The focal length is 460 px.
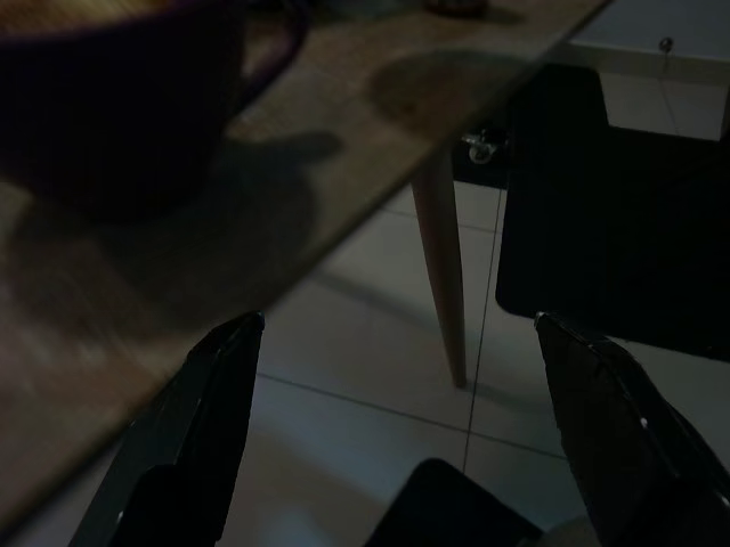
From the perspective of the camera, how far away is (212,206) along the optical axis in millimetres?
161

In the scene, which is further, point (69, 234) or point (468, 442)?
point (468, 442)

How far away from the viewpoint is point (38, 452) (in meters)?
0.10

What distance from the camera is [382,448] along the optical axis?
0.86 meters

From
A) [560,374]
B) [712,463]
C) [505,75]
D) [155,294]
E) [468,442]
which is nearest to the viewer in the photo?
[712,463]

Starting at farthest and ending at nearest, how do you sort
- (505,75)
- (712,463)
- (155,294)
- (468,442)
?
1. (468,442)
2. (505,75)
3. (155,294)
4. (712,463)

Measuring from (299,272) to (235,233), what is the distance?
28 millimetres

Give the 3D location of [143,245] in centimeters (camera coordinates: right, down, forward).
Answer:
(-7.4, -1.0, 14.9)

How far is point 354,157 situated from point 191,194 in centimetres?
6.4

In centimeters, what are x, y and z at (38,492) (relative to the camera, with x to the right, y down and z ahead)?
(-7.4, 4.8, 10.1)

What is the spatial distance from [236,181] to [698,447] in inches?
6.09

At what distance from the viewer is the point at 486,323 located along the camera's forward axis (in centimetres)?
104.2

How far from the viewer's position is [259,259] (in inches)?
5.74

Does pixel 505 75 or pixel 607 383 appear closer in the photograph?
pixel 607 383

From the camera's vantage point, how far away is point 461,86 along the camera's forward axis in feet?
0.73

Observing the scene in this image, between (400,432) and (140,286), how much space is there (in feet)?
2.65

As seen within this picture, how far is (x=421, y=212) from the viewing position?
533 mm

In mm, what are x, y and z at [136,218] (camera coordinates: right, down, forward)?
(-76, -19, 150)

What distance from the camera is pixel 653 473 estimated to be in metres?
0.06

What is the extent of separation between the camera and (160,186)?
0.14 metres

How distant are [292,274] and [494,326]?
953 mm

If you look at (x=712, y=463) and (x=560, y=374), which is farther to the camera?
(x=560, y=374)

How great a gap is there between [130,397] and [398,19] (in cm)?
25.8
